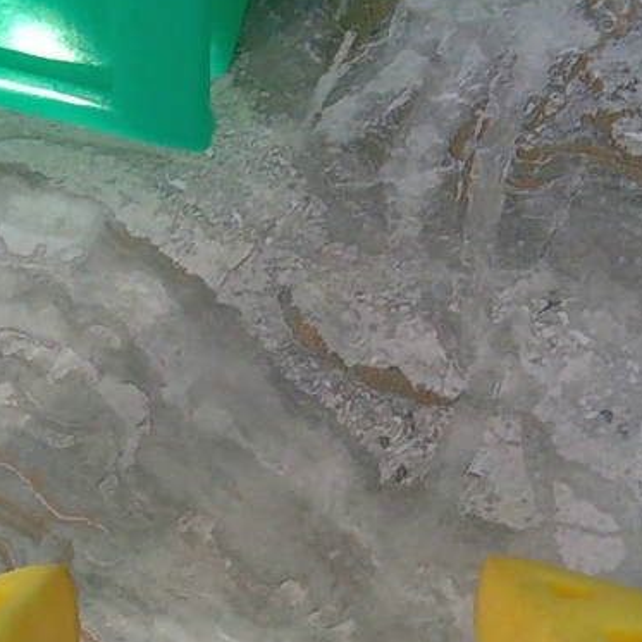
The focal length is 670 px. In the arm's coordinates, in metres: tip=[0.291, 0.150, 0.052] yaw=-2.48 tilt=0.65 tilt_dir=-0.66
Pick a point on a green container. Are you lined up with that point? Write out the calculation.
Green container: pixel (4, 16)
Spot straight below the gripper: (310, 558)
Gap right in the image ≈ -0.044 m
Gap up in the image ≈ 0.093 m
Image right, in the arm's axes = (cos(yaw), sin(yaw)) = (cos(-2.48), sin(-2.48)) = (-0.789, -0.614)
Image up, in the arm's axes = (-sin(yaw), cos(yaw)) = (0.614, -0.789)
Move = gap right × image right + gap up × image up = -0.044 × (-0.789, -0.614) + 0.093 × (0.614, -0.789) = (0.092, -0.046) m
Target = tip + move = (0.291, 0.150) + (0.092, -0.046) = (0.383, 0.104) m
Distance to move = √(0.092² + (-0.046)²) = 0.103 m
Lined up (within 0.02 m)? 0.103 ≥ 0.02, so no
